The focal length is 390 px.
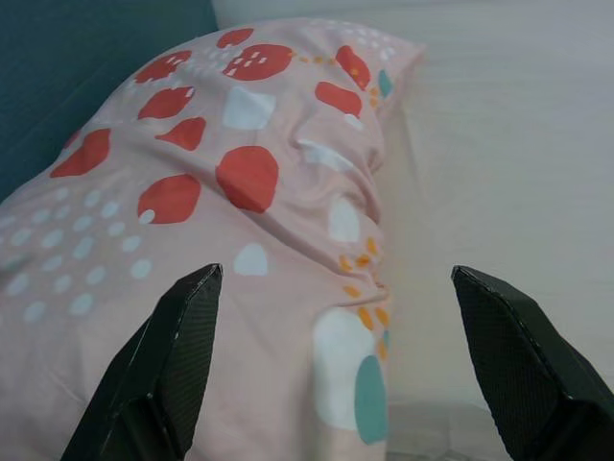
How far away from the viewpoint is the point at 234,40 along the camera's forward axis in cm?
44.1

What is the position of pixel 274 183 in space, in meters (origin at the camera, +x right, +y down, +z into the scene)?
(-0.023, -0.030, 0.280)

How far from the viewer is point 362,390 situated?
0.226 m

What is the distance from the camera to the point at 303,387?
0.212m

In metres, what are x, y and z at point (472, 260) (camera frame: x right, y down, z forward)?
(0.146, 0.031, 0.343)

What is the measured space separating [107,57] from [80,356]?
0.447 metres

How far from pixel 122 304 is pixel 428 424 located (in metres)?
0.218

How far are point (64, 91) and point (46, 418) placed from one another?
38.4cm

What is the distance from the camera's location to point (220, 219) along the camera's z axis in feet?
0.858

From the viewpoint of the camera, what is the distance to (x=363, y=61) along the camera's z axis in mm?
424

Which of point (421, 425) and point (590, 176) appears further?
point (590, 176)

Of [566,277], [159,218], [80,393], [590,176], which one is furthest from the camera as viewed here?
[590,176]

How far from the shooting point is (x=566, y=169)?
1.340 feet

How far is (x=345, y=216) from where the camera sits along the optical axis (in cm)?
28.1

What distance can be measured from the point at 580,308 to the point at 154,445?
33.3 cm

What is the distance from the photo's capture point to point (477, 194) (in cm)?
39.8

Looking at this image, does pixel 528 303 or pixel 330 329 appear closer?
pixel 528 303

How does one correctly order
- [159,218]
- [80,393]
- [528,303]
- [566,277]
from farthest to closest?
[566,277] → [159,218] → [80,393] → [528,303]

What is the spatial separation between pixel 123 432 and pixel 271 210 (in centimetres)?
20.7

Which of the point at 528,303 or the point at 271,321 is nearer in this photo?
the point at 528,303

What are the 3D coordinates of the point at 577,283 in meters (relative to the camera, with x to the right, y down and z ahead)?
(0.220, 0.047, 0.317)

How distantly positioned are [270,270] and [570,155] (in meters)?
0.371

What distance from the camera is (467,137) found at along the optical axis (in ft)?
1.514
